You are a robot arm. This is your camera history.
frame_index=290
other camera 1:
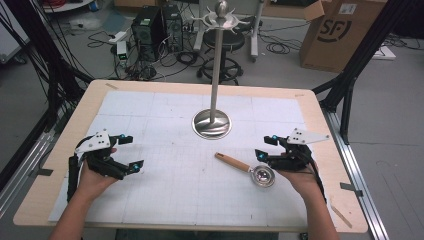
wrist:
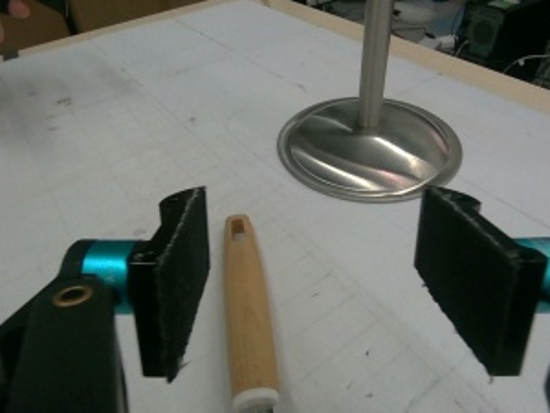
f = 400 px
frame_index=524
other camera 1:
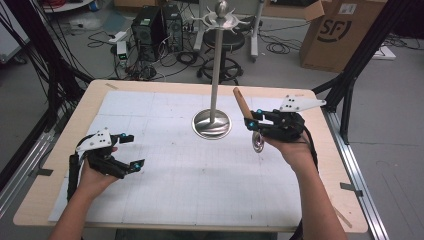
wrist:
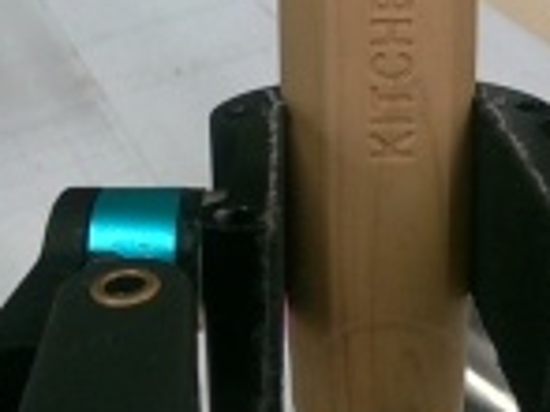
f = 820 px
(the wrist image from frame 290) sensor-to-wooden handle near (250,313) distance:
195 millimetres
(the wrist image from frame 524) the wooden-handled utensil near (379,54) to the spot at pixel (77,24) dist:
476 millimetres
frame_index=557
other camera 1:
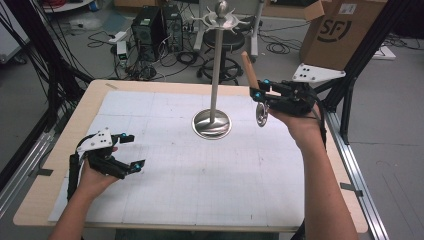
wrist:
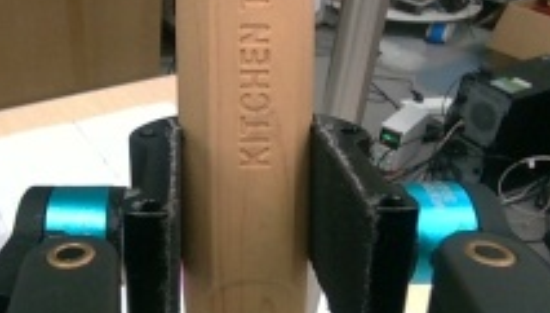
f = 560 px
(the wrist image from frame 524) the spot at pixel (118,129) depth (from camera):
447 millimetres
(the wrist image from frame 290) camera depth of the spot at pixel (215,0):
701 millimetres
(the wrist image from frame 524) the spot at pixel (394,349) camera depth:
97 millimetres
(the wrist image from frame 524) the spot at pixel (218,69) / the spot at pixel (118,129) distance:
77 millimetres
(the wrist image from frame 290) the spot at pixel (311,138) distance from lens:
324 millimetres
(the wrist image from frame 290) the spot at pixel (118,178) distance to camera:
316 millimetres
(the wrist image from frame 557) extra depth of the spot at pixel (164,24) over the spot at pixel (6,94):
502 millimetres
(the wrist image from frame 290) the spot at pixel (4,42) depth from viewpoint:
1642 millimetres
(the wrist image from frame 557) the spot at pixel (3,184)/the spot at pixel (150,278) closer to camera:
The spot at pixel (150,278)
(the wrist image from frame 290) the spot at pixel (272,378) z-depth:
173 millimetres
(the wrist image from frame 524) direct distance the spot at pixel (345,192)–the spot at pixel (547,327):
27 millimetres
